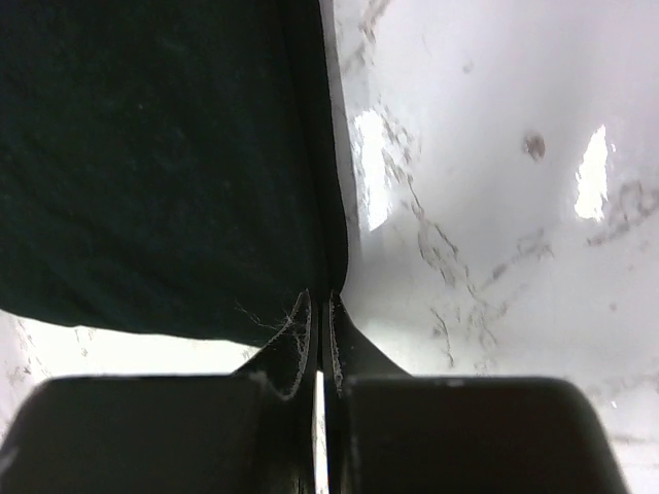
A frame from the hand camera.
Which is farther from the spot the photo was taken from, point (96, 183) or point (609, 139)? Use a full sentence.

Comparing point (609, 139) and point (96, 183), the more distant object is point (96, 183).

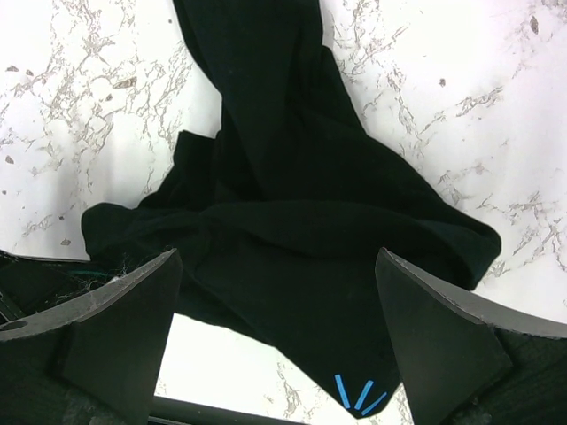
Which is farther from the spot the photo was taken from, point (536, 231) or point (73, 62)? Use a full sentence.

Comparing point (73, 62) and point (536, 231), the more distant object is point (73, 62).

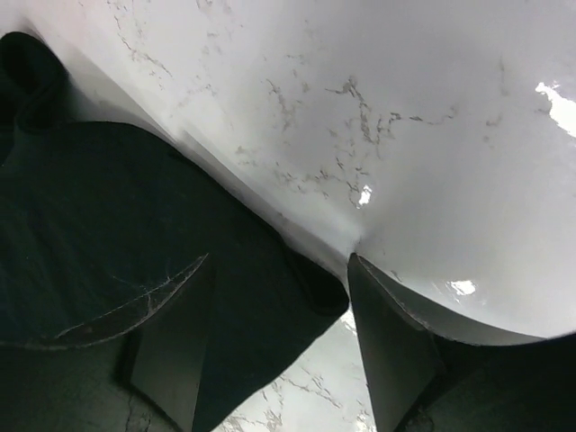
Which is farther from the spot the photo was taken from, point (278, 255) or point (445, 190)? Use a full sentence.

Comparing point (445, 190) and point (278, 255), the more distant object is point (278, 255).

